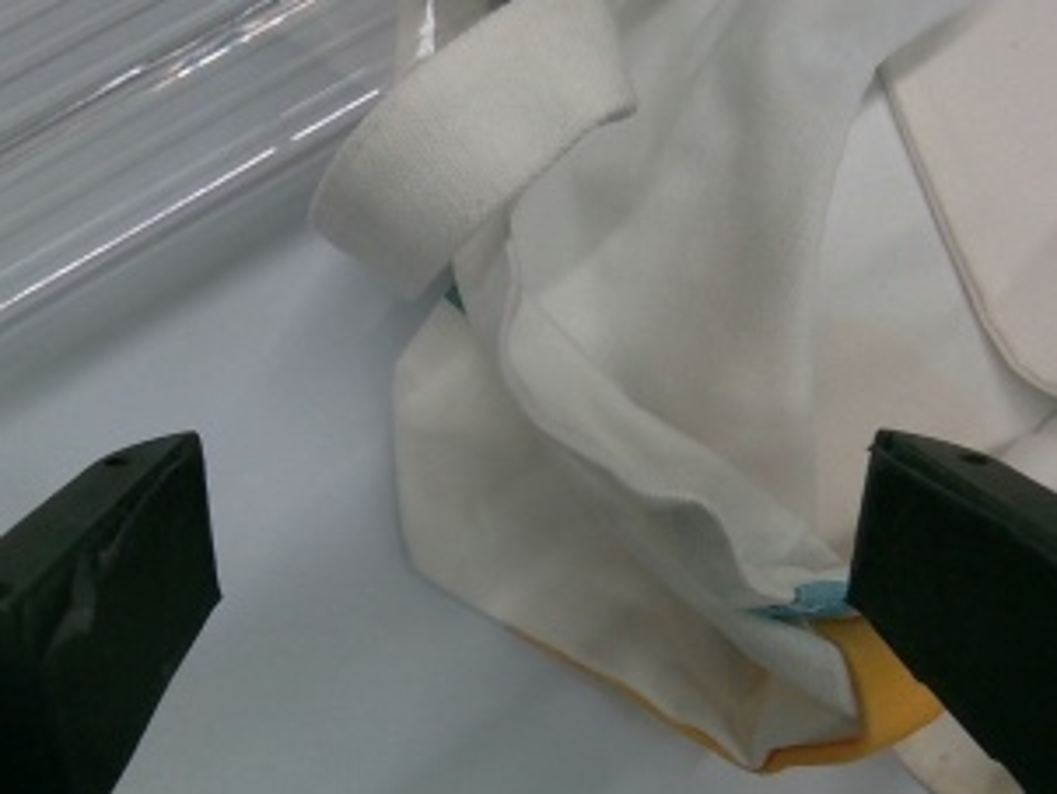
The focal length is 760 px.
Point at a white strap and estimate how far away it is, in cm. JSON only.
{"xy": [491, 110], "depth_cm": 10.7}
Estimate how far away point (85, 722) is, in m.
0.067
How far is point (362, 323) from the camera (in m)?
0.200
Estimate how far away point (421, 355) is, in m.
0.190
